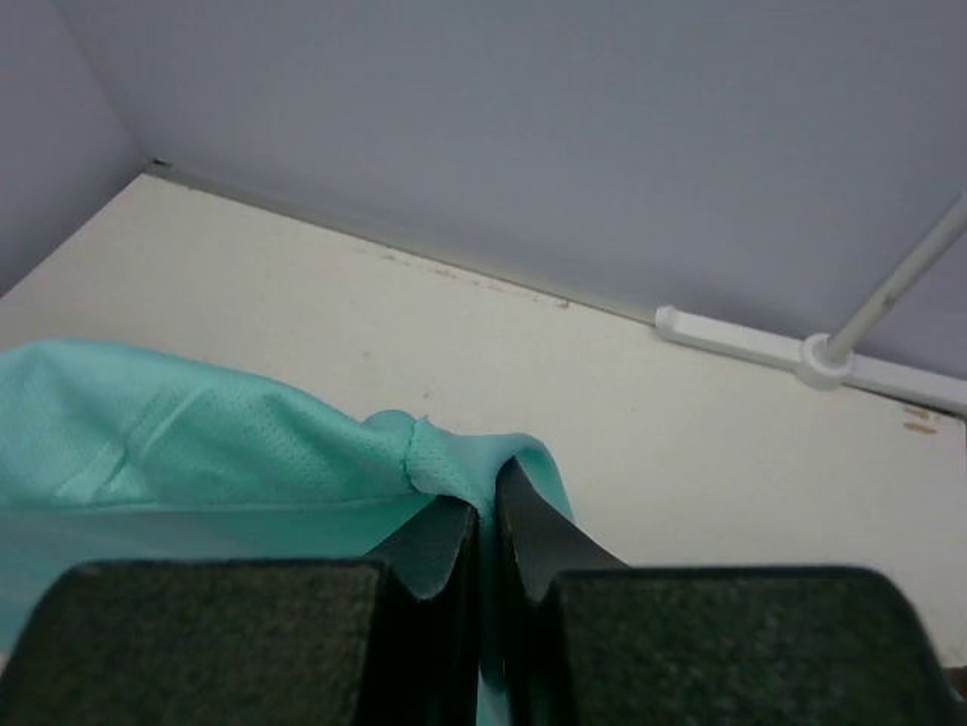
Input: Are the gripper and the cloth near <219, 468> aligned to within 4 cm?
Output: No
